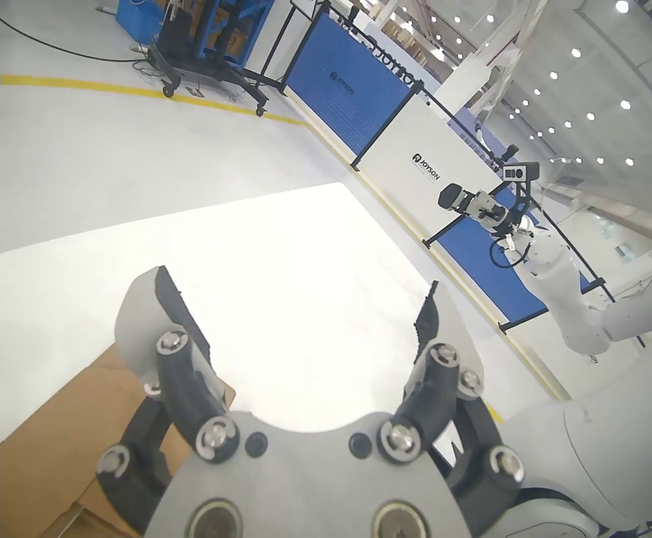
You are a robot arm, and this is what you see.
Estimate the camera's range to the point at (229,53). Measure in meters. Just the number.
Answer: 2.519
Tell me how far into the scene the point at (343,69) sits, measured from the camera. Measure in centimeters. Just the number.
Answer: 297.2
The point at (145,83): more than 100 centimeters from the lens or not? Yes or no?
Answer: yes
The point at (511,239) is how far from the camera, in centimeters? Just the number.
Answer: 48.3
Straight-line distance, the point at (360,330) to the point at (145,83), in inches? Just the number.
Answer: 89.7
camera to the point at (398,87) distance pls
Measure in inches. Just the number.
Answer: 108.3
